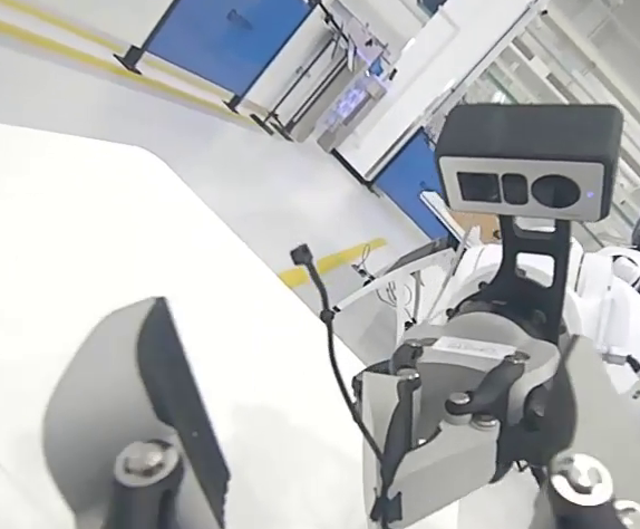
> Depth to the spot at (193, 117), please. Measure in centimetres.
around 352.2 cm
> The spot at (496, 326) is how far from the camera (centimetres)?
around 24.1 cm
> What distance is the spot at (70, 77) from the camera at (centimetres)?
around 256.3 cm
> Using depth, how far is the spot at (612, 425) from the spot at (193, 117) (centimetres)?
around 365.0 cm
